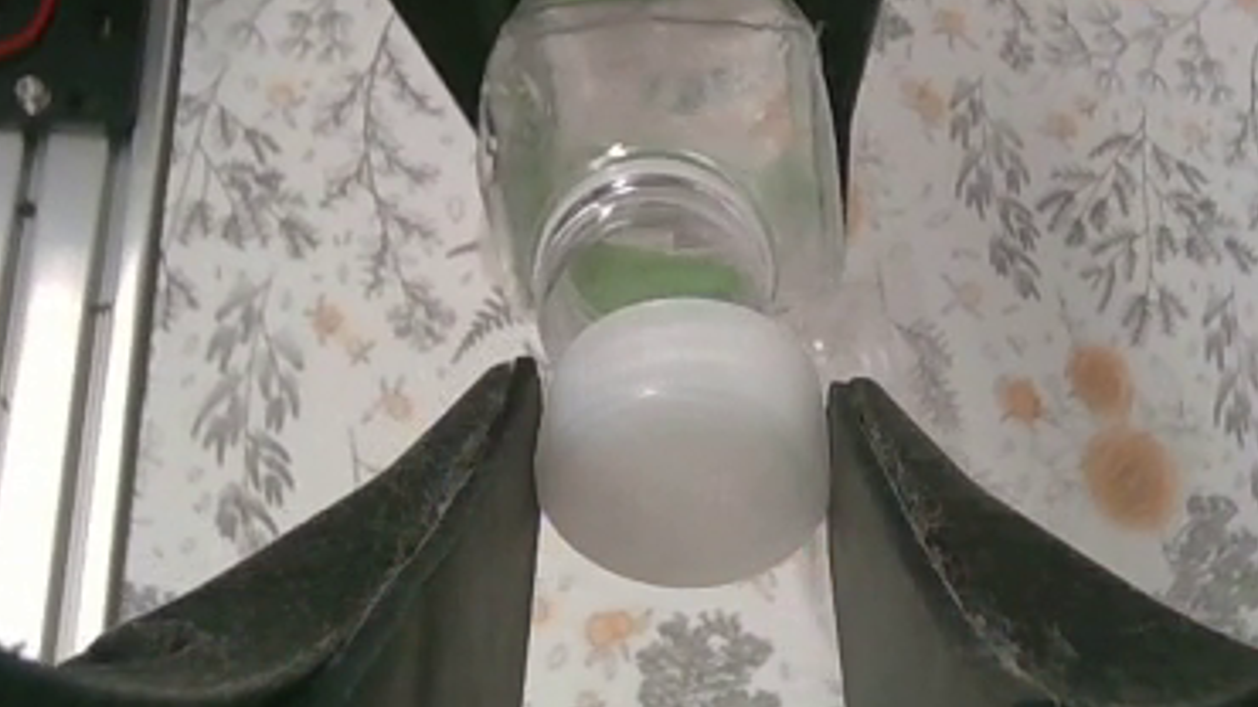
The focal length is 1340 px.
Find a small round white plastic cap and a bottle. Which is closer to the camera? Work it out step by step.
Small round white plastic cap: pixel (681, 450), depth ≈ 14.2 cm
Bottle: pixel (661, 144), depth ≈ 19.2 cm
Depths: 14.2 < 19.2
Answer: small round white plastic cap
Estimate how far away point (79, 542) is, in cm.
45.0
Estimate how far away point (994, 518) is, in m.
0.10
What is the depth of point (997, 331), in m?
0.56
